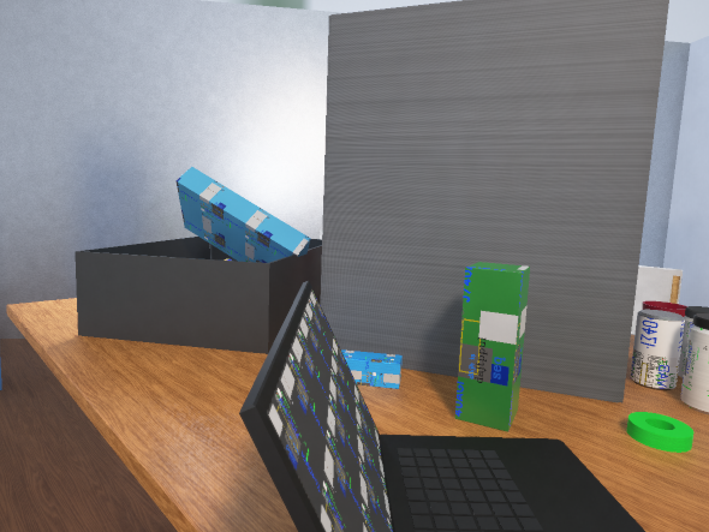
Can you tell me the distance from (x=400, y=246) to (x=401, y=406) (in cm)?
26.5

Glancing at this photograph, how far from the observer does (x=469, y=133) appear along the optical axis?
0.735 m

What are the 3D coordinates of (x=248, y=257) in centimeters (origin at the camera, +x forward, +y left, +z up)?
(113.7, 25.8, 2.1)

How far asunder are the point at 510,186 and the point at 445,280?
0.180m

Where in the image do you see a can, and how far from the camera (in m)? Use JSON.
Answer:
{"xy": [656, 350], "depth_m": 0.760}

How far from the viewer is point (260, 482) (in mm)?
476

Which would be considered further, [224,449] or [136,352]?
[136,352]

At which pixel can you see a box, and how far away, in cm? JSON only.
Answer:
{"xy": [492, 344], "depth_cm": 60.1}

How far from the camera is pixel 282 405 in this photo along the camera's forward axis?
0.242m

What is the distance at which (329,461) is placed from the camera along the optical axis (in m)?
0.285

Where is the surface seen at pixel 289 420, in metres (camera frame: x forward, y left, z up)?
(0.241, 0.034, -0.080)

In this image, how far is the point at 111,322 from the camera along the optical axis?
0.919m

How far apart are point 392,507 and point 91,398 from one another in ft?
1.518

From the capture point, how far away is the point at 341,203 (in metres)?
0.821

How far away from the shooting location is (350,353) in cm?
76.3

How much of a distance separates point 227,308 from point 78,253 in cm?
32.3

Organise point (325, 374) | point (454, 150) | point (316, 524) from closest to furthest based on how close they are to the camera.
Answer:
1. point (316, 524)
2. point (325, 374)
3. point (454, 150)

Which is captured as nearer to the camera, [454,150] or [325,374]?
[325,374]

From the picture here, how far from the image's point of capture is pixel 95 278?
0.913 meters
